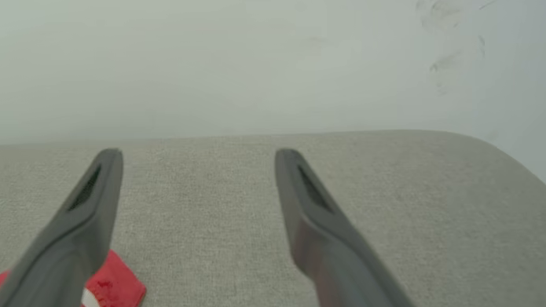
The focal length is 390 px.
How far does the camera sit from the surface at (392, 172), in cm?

43.2 centimeters.

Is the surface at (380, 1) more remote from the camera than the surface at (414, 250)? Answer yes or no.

Yes.

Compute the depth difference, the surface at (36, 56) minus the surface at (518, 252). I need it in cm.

20.8 centimeters.

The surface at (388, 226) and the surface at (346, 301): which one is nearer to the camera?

The surface at (346, 301).

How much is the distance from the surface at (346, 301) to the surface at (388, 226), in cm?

30.2 centimeters.

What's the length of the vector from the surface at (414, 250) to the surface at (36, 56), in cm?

59.0 centimeters.

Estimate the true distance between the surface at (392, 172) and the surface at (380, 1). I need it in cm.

29.2 centimeters.

